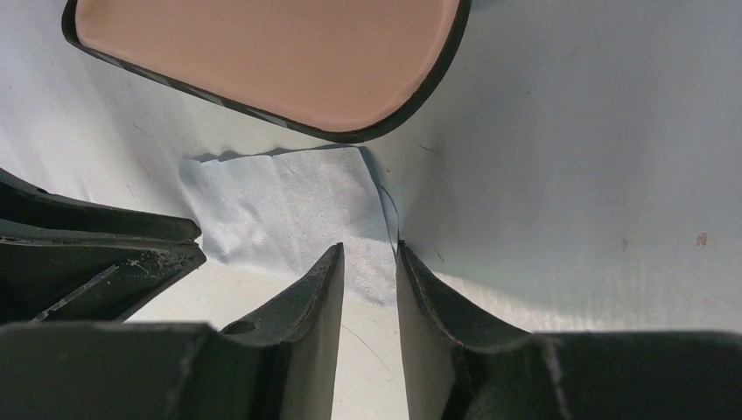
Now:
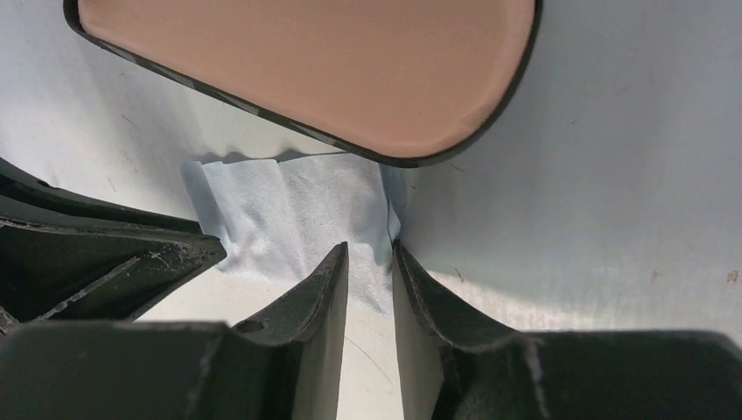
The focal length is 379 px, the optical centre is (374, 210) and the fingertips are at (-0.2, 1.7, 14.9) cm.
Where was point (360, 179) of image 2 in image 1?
[345, 173]
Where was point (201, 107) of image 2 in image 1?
[196, 110]
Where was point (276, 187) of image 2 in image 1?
[267, 182]
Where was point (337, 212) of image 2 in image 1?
[325, 205]
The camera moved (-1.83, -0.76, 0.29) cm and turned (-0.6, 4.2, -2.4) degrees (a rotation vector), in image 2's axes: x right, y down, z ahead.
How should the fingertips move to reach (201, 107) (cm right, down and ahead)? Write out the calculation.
Same point in image 1: (196, 110)
Lens distortion: small
Corrected for the turn = (196, 110) rotated by (0.6, -4.2, 2.4) degrees = (165, 94)
Parallax in x = 165 - 201 = -36 px
Pixels from centre = 165 - 374 = -209 px
Depth = (focal length * move right - pixels from centre * move ahead) / parallax = (379 * (-1.83) - (-209) * 0.29) / (-36) = (-693.57 - (-60.61)) / (-36) = -632.96 / (-36) = 17.6 cm
Right of the camera = (x - centre x) * depth / focal length = (201 - 374) * 17.6 / 379 = -8.0 cm
Down from the camera = (y - centre y) * depth / focal length = (107 - 210) * 17.6 / 379 = -4.8 cm
From the fingertips = (right, down, depth) - fingertips = (-8.0, -4.8, 17.6) - (-0.2, 1.7, 14.9) = (-7.8, -6.5, 2.7) cm
If I closed now, would that point be between the fingertips? no
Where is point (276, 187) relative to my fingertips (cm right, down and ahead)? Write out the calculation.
Same point in image 1: (267, 182)
Lens distortion: small
Corrected for the turn = (267, 182) rotated by (0.6, -4.2, 2.4) degrees = (238, 172)
Parallax in x = 238 - 276 = -38 px
Pixels from centre = 238 - 374 = -136 px
Depth = (focal length * move right - pixels from centre * move ahead) / parallax = (379 * (-1.83) - (-136) * 0.29) / (-38) = (-693.57 - (-39.44)) / (-38) = -654.13 / (-38) = 17.2 cm
Right of the camera = (x - centre x) * depth / focal length = (276 - 374) * 17.2 / 379 = -4.4 cm
Down from the camera = (y - centre y) * depth / focal length = (187 - 210) * 17.2 / 379 = -1.0 cm
From the fingertips = (right, down, depth) - fingertips = (-4.4, -1.0, 17.2) - (-0.2, 1.7, 14.9) = (-4.2, -2.7, 2.3) cm
If I closed now, would that point be between the fingertips? no
